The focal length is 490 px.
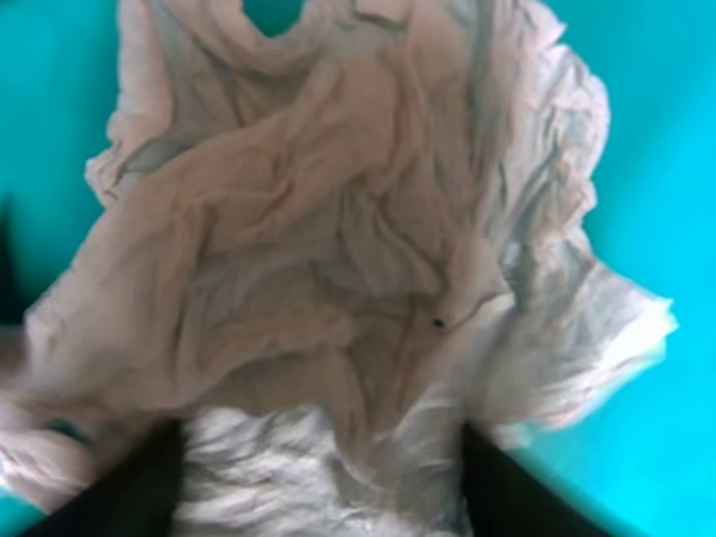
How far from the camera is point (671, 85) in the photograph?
81 mm

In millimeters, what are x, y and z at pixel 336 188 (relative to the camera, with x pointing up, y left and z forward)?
(13, 4, 79)

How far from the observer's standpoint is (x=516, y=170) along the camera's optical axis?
0.262 ft

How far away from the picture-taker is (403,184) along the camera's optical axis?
8.0cm

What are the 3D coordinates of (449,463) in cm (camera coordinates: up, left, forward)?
(-3.5, -1.6, 8.7)

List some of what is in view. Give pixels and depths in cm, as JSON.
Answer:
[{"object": "crumpled tissue", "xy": [311, 255], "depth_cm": 8.2}, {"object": "teal tray", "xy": [697, 149], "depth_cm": 8.5}]

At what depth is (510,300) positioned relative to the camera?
8.5 centimetres

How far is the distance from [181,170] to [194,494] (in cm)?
5.7

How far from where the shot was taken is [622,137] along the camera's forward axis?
8.2 centimetres

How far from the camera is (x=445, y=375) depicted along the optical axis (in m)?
0.084

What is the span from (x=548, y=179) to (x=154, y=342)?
7.1 centimetres

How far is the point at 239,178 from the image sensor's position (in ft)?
0.255

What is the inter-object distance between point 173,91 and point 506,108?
0.053 metres

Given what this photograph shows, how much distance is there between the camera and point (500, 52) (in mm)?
75

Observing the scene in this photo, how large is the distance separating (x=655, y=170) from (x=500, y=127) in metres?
0.030
